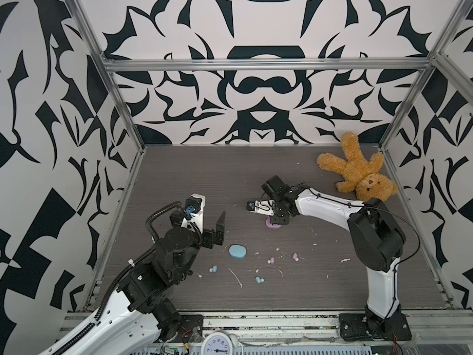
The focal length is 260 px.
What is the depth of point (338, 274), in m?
0.863
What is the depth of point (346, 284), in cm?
84.2
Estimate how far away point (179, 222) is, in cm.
62.7
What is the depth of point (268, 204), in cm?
87.1
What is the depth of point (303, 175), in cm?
113.2
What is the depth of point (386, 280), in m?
0.568
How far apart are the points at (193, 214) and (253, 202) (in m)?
0.328
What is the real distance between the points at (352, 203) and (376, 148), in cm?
81.3
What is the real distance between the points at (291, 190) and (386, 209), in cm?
25.1
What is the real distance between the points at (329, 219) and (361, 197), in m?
0.469
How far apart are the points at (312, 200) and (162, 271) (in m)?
0.383
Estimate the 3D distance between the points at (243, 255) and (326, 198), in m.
0.393
